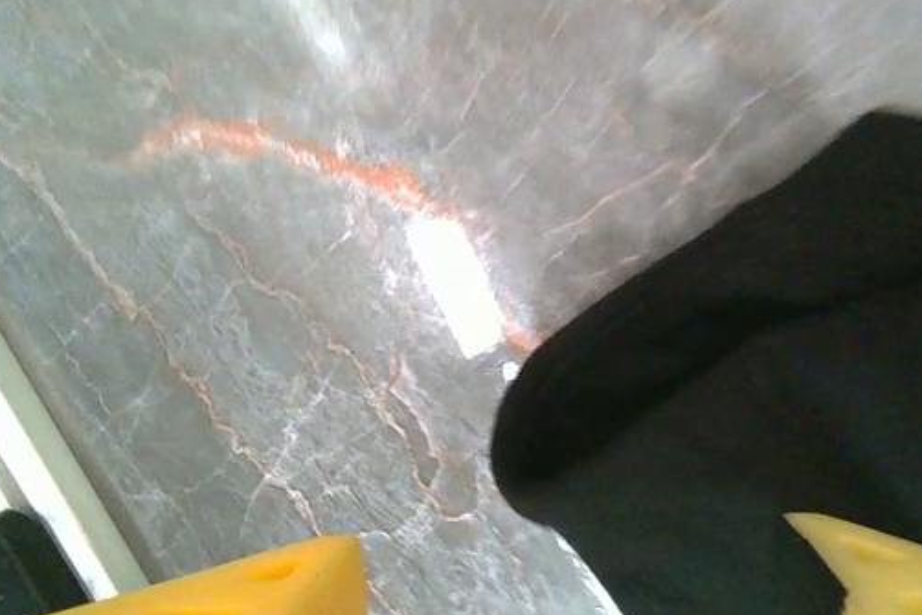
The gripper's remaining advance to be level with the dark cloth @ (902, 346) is 0.042 metres.
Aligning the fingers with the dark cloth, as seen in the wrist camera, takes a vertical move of 0.007 metres up.
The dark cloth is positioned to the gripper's right.
